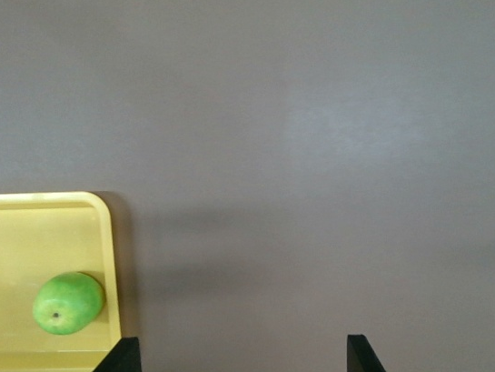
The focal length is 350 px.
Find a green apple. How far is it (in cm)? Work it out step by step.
Pixel: (70, 299)
Endpoints: (50, 280), (85, 325)
Apparent span = sqrt((85 - 50)**2 + (325 - 280)**2) = 57 px
Real span ~ 7.3 cm
Distance from the camera = focal length * real span / apparent span = 350 * 7.3 / 57 = 44.8 cm
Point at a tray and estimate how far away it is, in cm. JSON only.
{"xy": [34, 237], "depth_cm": 49.5}
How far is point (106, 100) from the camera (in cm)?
47.1
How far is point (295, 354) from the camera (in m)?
0.514
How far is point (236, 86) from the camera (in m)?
0.464
